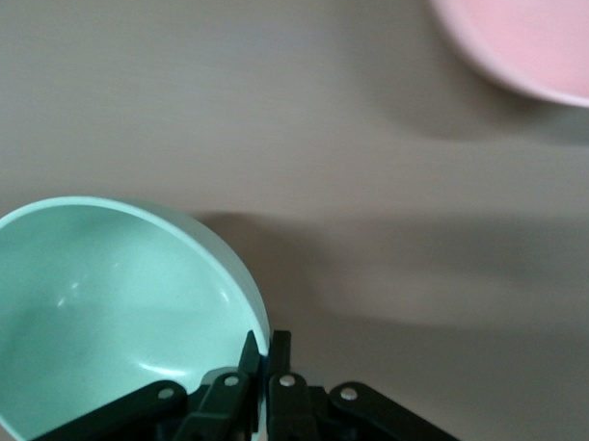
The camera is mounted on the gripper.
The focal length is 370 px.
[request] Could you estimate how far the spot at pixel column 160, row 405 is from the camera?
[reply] 0.104 meters
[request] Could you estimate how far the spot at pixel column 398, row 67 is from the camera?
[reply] 0.186 meters
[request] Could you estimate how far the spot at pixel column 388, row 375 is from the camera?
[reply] 0.216 meters
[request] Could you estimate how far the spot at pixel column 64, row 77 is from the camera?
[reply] 0.220 meters
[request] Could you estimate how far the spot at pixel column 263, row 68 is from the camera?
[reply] 0.201 meters
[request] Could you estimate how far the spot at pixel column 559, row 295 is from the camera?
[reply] 0.195 meters
